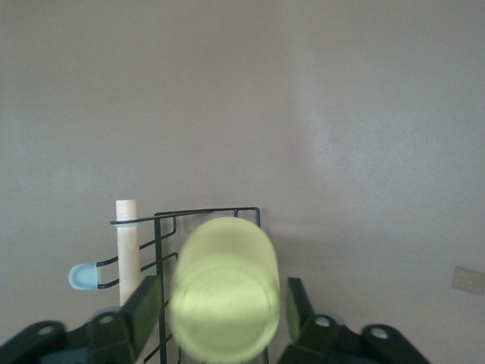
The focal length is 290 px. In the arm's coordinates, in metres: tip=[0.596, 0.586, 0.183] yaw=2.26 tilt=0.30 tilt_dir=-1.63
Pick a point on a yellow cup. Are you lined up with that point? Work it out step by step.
Yellow cup: at (224, 301)
Where the gripper would land: (225, 290)
Error right in the image ≈ 0.007 m
Error up in the image ≈ 0.002 m
Image right, in the arm's axes = (cos(yaw), sin(yaw)) = (cos(2.26), sin(2.26)) = (-0.636, 0.772)
Image up, in the arm's axes = (-sin(yaw), cos(yaw)) = (-0.772, -0.636)
Move = error right * image right + error up * image up = 0.007 * (-0.636, 0.772) + 0.002 * (-0.772, -0.636) = (-0.006, 0.004) m
Goal = tip + move = (0.596, 0.586) + (-0.006, 0.004) = (0.590, 0.590) m
Distance to move = sqrt((-0.006)^2 + 0.004^2) = 0.007 m
Lined up (within 0.02 m)? 0.007 < 0.02, so yes
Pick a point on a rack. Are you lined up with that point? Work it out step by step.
Rack: at (170, 215)
Where the gripper would land: (225, 290)
Error right in the image ≈ -0.117 m
Error up in the image ≈ 0.037 m
Image right, in the arm's axes = (cos(yaw), sin(yaw)) = (cos(2.26), sin(2.26)) = (-0.636, 0.772)
Image up, in the arm's axes = (-sin(yaw), cos(yaw)) = (-0.772, -0.636)
Move = error right * image right + error up * image up = -0.117 * (-0.636, 0.772) + 0.037 * (-0.772, -0.636) = (0.046, -0.114) m
Goal = tip + move = (0.596, 0.586) + (0.046, -0.114) = (0.642, 0.472) m
Distance to move = sqrt(0.046^2 + (-0.114)^2) = 0.123 m
Lined up (within 0.02 m)? 0.123 >= 0.02, so no
